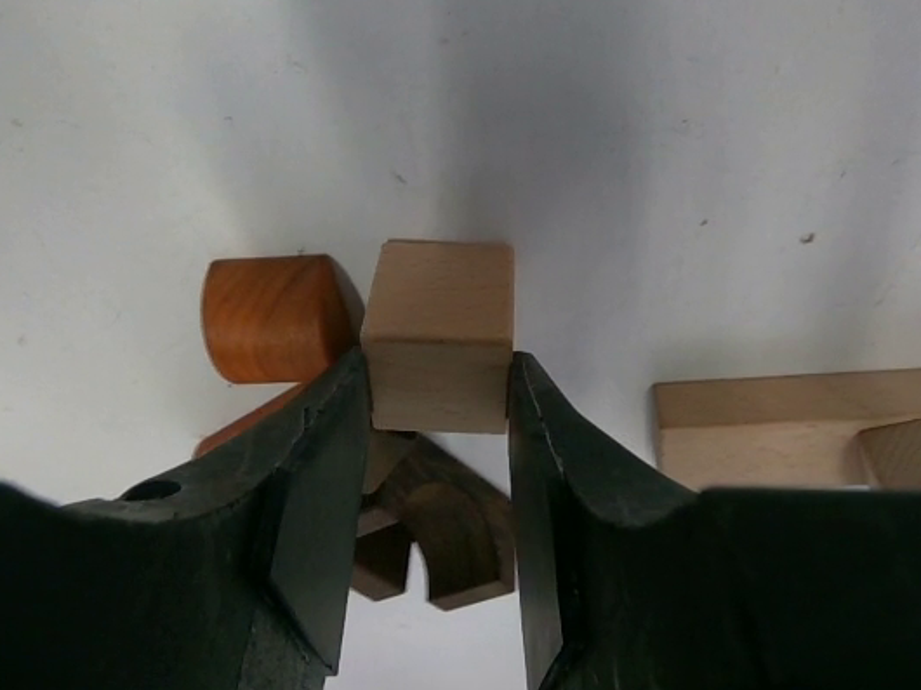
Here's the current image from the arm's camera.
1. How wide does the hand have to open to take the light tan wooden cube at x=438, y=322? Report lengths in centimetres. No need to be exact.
I'd say 3 centimetres.
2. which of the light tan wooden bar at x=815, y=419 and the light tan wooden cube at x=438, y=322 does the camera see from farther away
The light tan wooden bar is the more distant one.
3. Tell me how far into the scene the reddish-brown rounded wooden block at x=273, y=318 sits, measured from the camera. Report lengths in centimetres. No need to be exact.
15 centimetres.
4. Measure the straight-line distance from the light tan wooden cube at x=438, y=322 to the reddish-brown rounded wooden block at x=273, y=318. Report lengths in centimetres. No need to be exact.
About 4 centimetres apart.
